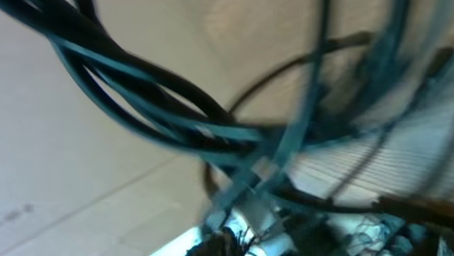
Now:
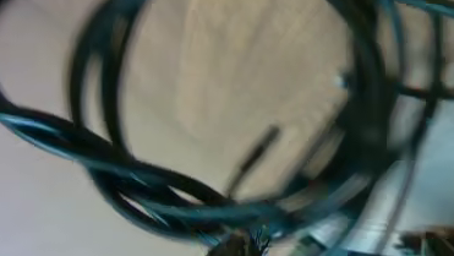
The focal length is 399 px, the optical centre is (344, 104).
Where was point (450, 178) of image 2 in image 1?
[453, 153]
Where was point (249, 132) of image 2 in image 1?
[275, 58]
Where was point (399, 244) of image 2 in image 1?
[375, 202]
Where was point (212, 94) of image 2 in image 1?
[255, 11]
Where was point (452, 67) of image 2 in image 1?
out of view
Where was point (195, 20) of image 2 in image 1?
out of view
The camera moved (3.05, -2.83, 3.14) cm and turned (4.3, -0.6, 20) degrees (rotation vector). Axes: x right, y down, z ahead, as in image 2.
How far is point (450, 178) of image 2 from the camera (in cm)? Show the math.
Match in image 1: (453, 153)
Lens distortion: small
With the camera's turn undone = (453, 153) rotated by (-4.3, 0.6, -20) degrees = (474, 142)
Parallax in y = 142 - 178 = -36 px
Pixels from centre = 142 - 104 = 38 px
Depth = (focal length * move down - pixels from centre * move ahead) / parallax = (399 * (-2.83) - 38 * 3.14) / (-36) = (-1129.17 - 119.32) / (-36) = -1248.49 / (-36) = 34.7 cm
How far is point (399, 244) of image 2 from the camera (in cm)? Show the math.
Match in image 1: (375, 202)
Lens distortion: small
With the camera's turn undone = (375, 202) rotated by (-4.3, 0.6, -20) degrees = (417, 216)
Parallax in y = 216 - 244 = -28 px
Pixels from centre = 216 - 104 = 112 px
Depth = (focal length * move down - pixels from centre * move ahead) / parallax = (399 * (-2.83) - 112 * 3.14) / (-28) = (-1129.17 - 351.68) / (-28) = -1480.85 / (-28) = 52.9 cm
